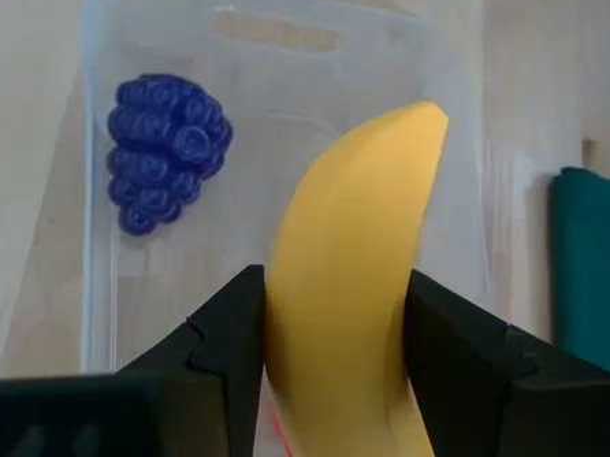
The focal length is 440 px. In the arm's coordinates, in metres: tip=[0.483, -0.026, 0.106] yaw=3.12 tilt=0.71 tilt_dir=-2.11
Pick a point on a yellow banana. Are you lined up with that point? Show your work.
Yellow banana: at (353, 293)
Going straight down, the gripper lands at: (232, 310)
Gap right in the picture ≈ -0.010 m (as if seen from straight overhead; perspective puts the point's pixel right of the landing spot)
Gap up in the picture ≈ -0.002 m
Picture right, in the arm's axes = (cos(yaw), sin(yaw)) = (cos(3.12), sin(3.12)) = (-1.000, 0.022)
Picture up, in the arm's axes = (-sin(yaw), cos(yaw)) = (-0.022, -1.000)
Move = gap right × picture right + gap up × picture up = -0.010 × (-1.000, 0.022) + (-0.002) × (-0.022, -1.000) = (0.010, 0.002) m
Target = tip + move = (0.483, -0.026) + (0.010, 0.002) = (0.493, -0.024) m
Length of the move = √(0.010² + 0.002²) = 0.010 m
Lined up (within 0.02 m)? 0.010 < 0.02, so yes
